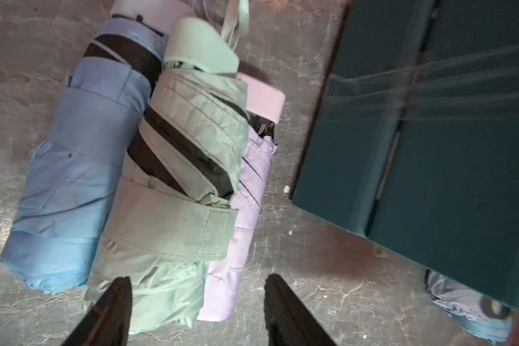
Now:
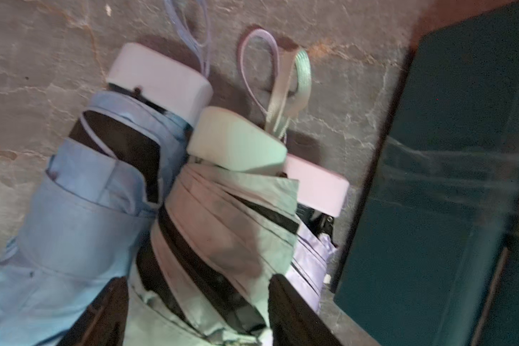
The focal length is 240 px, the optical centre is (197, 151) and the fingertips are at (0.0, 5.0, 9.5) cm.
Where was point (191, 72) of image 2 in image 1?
[182, 3]
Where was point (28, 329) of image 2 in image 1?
[72, 194]
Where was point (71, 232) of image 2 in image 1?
[99, 123]
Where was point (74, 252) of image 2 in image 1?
[102, 138]
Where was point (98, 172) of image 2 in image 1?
[117, 77]
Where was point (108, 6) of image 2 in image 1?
out of view
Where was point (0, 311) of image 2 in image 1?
[47, 184]
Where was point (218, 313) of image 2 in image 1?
[207, 179]
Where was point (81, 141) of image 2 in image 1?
[99, 55]
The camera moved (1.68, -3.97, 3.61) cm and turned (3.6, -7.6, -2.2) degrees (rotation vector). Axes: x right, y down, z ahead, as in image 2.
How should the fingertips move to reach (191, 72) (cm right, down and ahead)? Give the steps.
In image 1: (182, 3)
Lens distortion: small, but non-square pixels can throw off triangulation
Depth by eye ≈ 11.9 cm
Right of the camera ≈ -0.3 cm
Down from the camera ≈ -3.7 cm
Offset = (right, down, depth) - fingertips = (-0.3, -3.7, 11.9) - (0.0, 5.0, 9.5) = (-0.3, -8.7, 2.4) cm
Would the fingertips close on that exact spot? no
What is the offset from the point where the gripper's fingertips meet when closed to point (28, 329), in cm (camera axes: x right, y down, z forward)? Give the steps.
In image 1: (72, 194)
Lens distortion: small
With the camera's turn undone = (72, 194) rotated by (-3.6, 7.6, 2.2) degrees = (107, 203)
Disparity in y = 203 - 329 = -126 px
Pixels from centre = 203 - 151 = 52 px
Depth = (focal length · move down - pixels from centre · move ahead) / disparity = (240 · (-3.97) - 52 · 3.61) / (-126) = (-952.8 - 187.72) / (-126) = -1140.52 / (-126) = 9.1 cm
Right of the camera ≈ -6.4 cm
Down from the camera ≈ 6.3 cm
Offset = (right, down, depth) - fingertips = (-6.4, 6.3, 9.1) - (0.0, 5.0, 9.5) = (-6.4, 1.3, -0.4) cm
Would the fingertips close on that exact spot? no
